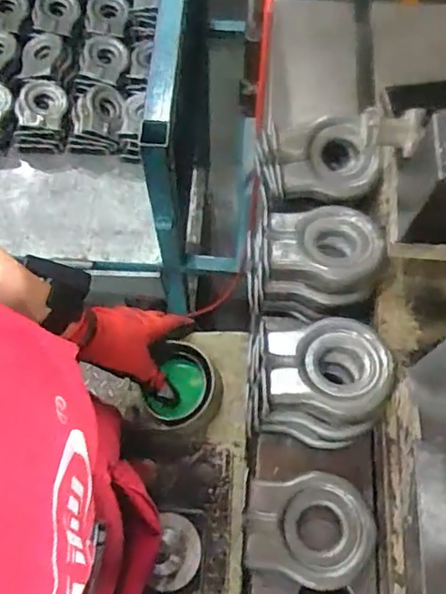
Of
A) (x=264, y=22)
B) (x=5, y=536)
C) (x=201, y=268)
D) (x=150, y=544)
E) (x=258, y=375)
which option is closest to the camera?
(x=5, y=536)

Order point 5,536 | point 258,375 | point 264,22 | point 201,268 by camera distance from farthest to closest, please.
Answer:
point 201,268, point 264,22, point 258,375, point 5,536

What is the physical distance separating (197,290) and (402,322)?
584 millimetres

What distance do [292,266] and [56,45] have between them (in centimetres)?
87.7

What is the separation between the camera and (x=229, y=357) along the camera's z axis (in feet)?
2.100

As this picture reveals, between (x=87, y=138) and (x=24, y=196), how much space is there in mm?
171

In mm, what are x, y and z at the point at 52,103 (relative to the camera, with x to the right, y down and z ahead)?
(-334, -380, 1141)

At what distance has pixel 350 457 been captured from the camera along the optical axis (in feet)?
1.940

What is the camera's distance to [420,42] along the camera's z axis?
750mm

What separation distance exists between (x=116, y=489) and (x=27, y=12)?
1.081 m

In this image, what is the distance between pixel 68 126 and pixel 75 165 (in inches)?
2.99

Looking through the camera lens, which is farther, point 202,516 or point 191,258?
point 191,258

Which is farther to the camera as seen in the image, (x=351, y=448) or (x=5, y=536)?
(x=351, y=448)

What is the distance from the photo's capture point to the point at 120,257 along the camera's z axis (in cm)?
111.5

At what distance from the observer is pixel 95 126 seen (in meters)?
1.119

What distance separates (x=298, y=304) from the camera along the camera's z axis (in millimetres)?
619

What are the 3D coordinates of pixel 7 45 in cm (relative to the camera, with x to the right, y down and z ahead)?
(-43.7, -50.9, 117.0)

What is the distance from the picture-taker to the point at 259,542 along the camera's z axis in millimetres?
541

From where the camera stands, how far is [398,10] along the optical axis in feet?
2.656

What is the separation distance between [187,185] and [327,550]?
1.362 metres

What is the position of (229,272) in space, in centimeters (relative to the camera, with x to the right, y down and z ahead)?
(1.2, -4.8, 112.8)

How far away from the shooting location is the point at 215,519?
0.587 m

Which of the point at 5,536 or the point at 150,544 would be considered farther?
the point at 150,544
